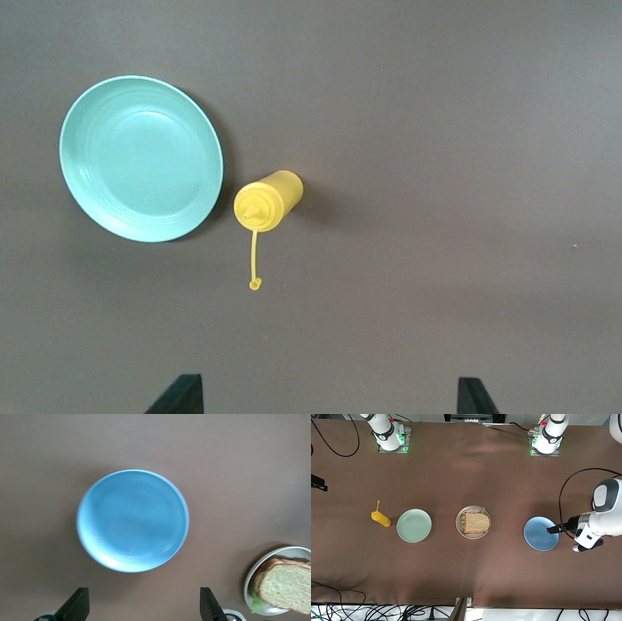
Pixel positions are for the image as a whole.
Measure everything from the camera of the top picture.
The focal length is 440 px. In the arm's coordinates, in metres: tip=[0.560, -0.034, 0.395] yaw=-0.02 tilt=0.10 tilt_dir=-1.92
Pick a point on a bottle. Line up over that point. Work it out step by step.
Bottle: at (266, 201)
Going straight down, the gripper lands at: (360, 210)
Gap right in the picture ≈ -0.082 m
Gap up in the picture ≈ 0.034 m
Picture right, in the arm's axes = (cos(yaw), sin(yaw)) = (cos(-0.02), sin(-0.02)) = (1.000, -0.020)
Picture up, in the arm's axes = (-sin(yaw), cos(yaw)) = (0.020, 1.000)
Move = gap right · picture right + gap up · picture up = -0.082 · (1.000, -0.020) + 0.034 · (0.020, 1.000) = (-0.081, 0.036) m
New position = tip + move = (0.560, -0.034) + (-0.081, 0.036) = (0.479, 0.002) m
Length of the move = √((-0.081)² + 0.036²) = 0.089 m
Lined up before the move (within 0.02 m)? 0.089 ≥ 0.02, so no
